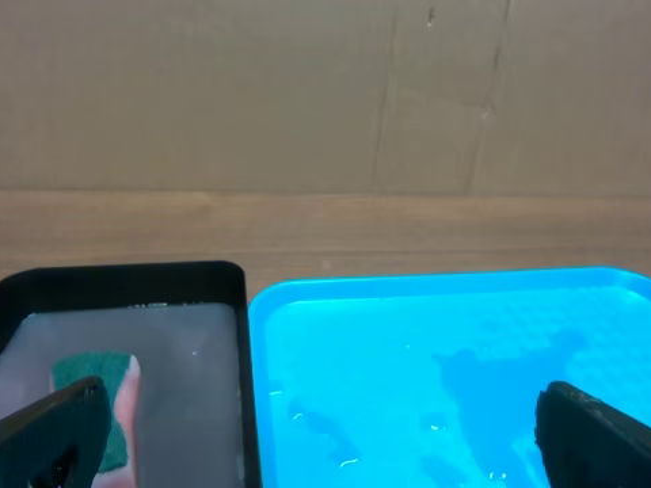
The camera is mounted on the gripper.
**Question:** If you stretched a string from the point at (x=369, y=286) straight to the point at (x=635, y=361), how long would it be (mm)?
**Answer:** 226

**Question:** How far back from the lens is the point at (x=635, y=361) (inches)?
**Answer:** 14.1

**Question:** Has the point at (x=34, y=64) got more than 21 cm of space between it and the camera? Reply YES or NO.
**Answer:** YES

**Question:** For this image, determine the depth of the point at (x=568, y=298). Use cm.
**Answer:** 42.9

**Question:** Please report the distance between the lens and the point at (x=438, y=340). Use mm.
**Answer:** 364

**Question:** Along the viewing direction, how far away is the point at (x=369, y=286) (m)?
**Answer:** 0.408

